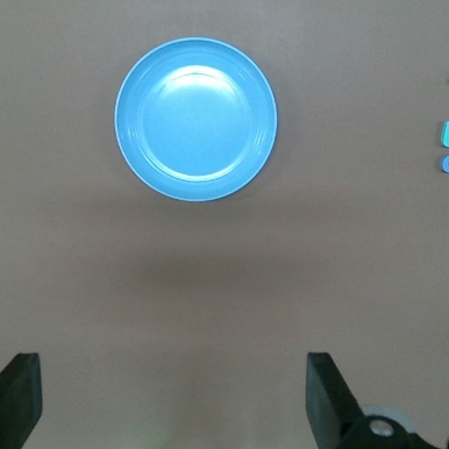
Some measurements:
Only counting the approach direction, the blue plate at (196, 114) is forward of the fingertip plane by 411 mm.
Viewed through the wrist-mounted camera, the blue plate at (196, 114) is displaced vertically from the gripper's boresight by 124 mm up.
